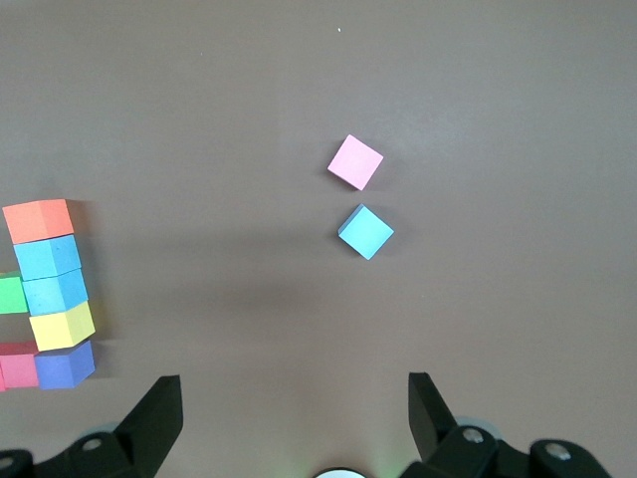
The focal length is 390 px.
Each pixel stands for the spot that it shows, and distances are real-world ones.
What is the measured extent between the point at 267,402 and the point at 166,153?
18.63 inches

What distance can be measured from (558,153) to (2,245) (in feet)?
3.13

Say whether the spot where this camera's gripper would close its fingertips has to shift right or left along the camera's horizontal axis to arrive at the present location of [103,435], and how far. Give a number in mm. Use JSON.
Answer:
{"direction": "left", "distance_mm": 49}

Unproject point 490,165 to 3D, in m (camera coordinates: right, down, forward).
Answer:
(0.272, -0.120, 0.618)

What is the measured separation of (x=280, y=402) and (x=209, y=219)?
0.36m

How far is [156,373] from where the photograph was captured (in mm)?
704

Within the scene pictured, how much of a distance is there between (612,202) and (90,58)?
2.872 feet

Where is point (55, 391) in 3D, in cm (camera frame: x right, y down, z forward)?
(-50.1, 28.5, 71.9)

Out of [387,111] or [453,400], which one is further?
[453,400]

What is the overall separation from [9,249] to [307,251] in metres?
0.53

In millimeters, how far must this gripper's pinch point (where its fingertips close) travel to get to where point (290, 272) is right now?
499

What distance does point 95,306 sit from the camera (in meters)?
0.69

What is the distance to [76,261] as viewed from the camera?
2.156 feet

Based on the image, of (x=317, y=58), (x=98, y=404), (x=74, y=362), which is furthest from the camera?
(x=98, y=404)

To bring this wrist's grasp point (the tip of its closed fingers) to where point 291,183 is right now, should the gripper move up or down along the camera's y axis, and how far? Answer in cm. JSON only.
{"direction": "up", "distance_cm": 15.3}

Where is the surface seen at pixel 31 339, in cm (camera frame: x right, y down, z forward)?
(-53.2, 18.1, 70.0)

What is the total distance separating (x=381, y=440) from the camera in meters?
0.71

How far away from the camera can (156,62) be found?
60.9cm

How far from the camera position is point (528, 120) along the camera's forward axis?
23.75 inches

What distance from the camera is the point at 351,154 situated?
1.874 ft

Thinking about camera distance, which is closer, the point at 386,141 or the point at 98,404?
the point at 386,141

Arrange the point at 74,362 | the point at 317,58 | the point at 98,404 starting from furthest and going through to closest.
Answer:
the point at 98,404 → the point at 74,362 → the point at 317,58

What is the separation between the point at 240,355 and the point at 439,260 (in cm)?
38.7

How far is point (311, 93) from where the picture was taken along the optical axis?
1.997 ft

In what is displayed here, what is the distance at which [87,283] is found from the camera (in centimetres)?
67.8

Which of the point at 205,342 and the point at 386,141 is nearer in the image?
the point at 386,141

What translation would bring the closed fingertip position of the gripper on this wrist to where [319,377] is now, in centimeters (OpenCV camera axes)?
(0.9, 18.7, 52.8)
